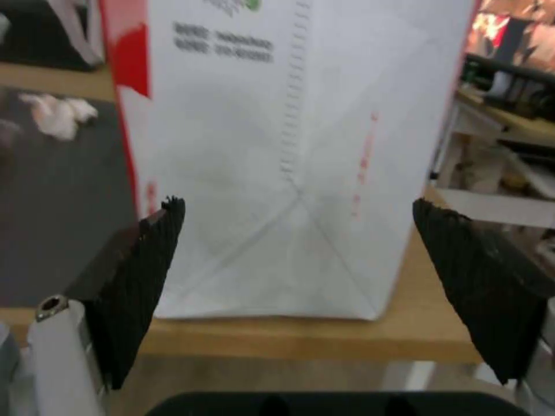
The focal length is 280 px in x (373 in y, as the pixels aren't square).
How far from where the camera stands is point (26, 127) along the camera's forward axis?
1.359 ft

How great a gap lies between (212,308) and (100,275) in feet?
0.499

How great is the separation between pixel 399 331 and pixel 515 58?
115.6cm

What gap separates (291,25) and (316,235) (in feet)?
0.353

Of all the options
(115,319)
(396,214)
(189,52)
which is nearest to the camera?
(115,319)

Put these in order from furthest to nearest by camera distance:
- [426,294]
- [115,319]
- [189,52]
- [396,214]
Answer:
[426,294], [396,214], [189,52], [115,319]

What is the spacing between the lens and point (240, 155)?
0.189 meters

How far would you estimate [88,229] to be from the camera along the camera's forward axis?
298 millimetres

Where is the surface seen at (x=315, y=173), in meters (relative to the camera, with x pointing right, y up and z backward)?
(0.025, 0.018, -0.194)

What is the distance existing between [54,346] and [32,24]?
2.466ft

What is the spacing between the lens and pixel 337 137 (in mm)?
188

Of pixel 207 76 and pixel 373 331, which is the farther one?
pixel 373 331

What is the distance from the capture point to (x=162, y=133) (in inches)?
7.31

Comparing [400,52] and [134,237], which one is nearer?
[134,237]

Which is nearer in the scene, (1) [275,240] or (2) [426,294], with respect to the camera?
(1) [275,240]

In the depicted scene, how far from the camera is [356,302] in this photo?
0.238 metres

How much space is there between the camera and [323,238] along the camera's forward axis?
0.690 ft

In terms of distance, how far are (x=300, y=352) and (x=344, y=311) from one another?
46 millimetres

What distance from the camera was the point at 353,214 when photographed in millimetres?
206

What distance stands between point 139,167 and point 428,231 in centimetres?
18.1

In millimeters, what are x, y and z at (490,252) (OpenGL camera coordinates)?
(65, -10, -86)

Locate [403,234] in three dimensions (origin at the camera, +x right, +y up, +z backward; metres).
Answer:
(0.098, -0.016, -0.222)

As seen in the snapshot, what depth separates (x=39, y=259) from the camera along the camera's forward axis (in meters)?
0.261
